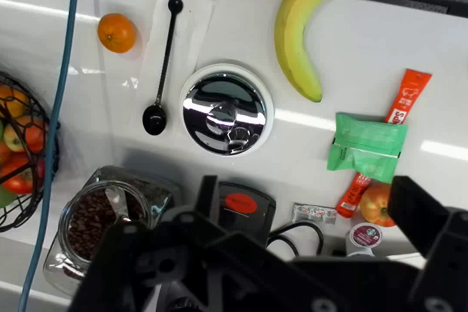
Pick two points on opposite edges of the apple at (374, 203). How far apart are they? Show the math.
Real size ≈ 6.1 cm
Endpoints: (373, 184), (377, 224)
Apparent size = √((377 − 373)² + (224 − 184)²) = 40 px
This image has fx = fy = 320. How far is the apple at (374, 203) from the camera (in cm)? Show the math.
Distance from the camera = focal length × real size ÷ apparent size = 320 × 6.1 ÷ 40 = 48.8 cm
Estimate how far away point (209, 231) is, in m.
0.108
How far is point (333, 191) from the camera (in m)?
0.533
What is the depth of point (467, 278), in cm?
8.0
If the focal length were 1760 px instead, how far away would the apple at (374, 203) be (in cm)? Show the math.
Distance from the camera = focal length × real size ÷ apparent size = 1760 × 6.1 ÷ 40 = 268.4 cm
